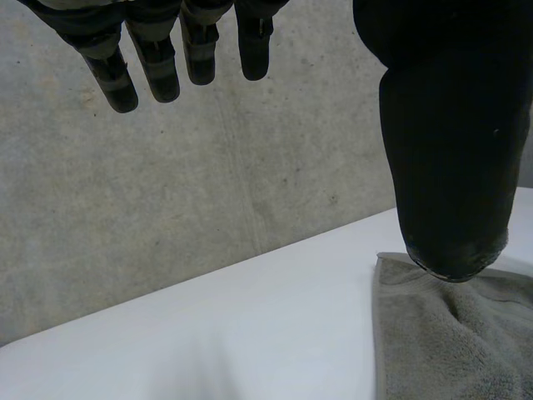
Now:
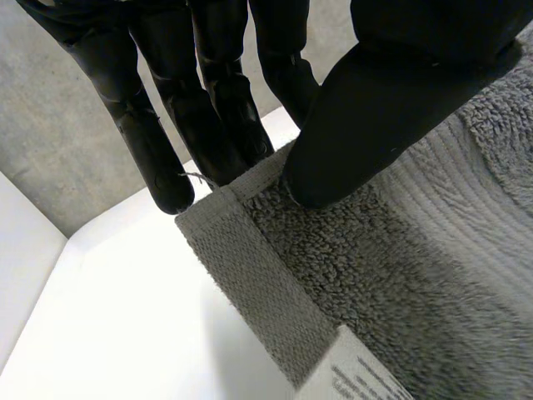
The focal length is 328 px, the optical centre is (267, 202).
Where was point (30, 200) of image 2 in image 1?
out of view
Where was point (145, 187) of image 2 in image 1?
[82, 316]
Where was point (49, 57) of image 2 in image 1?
[34, 191]
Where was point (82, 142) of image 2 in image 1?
[35, 265]
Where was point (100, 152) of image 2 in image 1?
[50, 277]
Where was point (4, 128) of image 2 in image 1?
out of view
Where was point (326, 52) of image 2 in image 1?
[281, 226]
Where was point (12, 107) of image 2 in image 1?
out of view
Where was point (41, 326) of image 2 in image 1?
out of view
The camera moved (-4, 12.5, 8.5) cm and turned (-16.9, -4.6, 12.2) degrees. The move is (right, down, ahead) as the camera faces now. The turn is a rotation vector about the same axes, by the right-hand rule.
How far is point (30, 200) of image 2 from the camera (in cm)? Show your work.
Match in image 1: out of view, so can't triangulate
Estimated depth ~ 59.2 cm
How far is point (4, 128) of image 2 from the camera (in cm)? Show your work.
Match in image 1: out of view, so can't triangulate
Estimated depth ~ 54.3 cm
